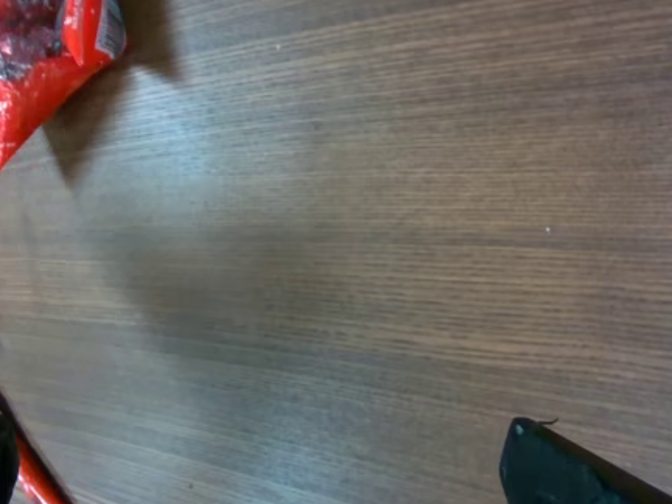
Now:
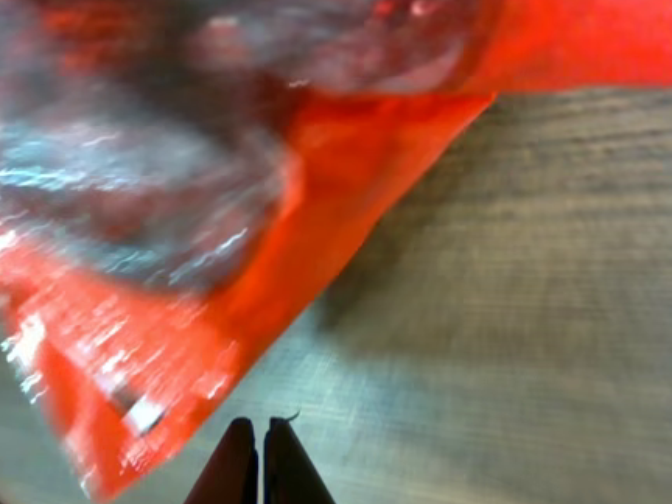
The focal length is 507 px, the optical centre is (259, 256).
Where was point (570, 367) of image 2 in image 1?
[426, 458]
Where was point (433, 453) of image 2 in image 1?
[374, 493]
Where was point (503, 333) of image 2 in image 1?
[406, 441]
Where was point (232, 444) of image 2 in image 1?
on the gripper
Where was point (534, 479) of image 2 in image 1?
out of view
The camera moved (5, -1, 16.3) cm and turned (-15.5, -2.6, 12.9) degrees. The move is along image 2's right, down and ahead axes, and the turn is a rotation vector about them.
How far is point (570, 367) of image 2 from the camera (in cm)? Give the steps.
Same point in image 1: (426, 458)
Lens distortion: small
With the camera's turn undone = (426, 458) rotated by (15.5, 2.6, -12.9) degrees = (466, 272)
Disparity in x = 466 − 570 = -104 px
Pixels from centre = 466 − 259 = 207 px
Depth = (focal length × move right − pixels from centre × move ahead) ÷ disparity = (507 × 5 − 207 × 16.3) ÷ (-104) = (2535 − 3374.1) ÷ (-104) = -839.1 ÷ (-104) = 8.1 cm
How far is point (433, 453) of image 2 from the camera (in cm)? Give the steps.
Same point in image 1: (374, 493)
Lens distortion: small
With the camera's turn undone = (374, 493) rotated by (15.5, 2.6, -12.9) degrees = (421, 313)
Disparity in y = 313 − 453 = -140 px
Pixels from centre = 313 − 256 = 57 px
Depth = (focal length × move down − pixels from centre × move ahead) ÷ disparity = (507 × (-1) − 57 × 16.3) ÷ (-140) = (-507 − 929.1) ÷ (-140) = -1436.1 ÷ (-140) = 10.3 cm
